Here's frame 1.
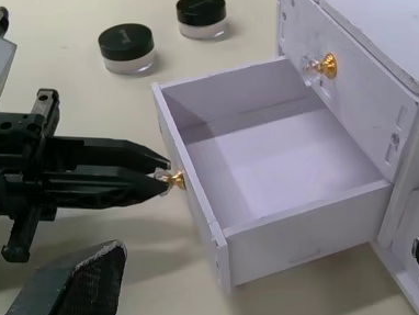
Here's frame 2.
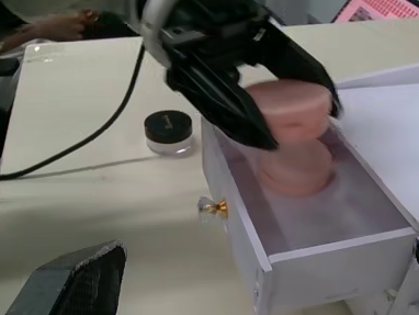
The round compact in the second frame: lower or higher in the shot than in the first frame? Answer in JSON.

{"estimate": "lower"}

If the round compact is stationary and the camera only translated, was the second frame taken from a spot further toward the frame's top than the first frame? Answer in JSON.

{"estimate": "yes"}

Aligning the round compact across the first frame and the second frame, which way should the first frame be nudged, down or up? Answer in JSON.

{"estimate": "down"}

